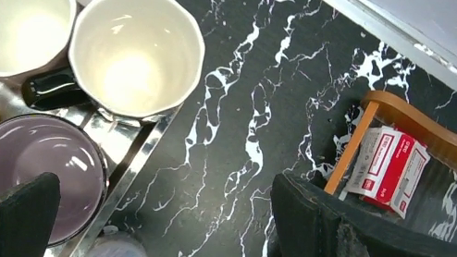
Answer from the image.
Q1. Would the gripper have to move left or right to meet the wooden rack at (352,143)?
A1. right

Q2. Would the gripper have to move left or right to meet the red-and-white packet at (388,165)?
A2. right

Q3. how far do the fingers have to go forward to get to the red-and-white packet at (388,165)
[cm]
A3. 10.6 cm

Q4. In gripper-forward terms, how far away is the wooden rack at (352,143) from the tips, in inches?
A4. 5.0 in

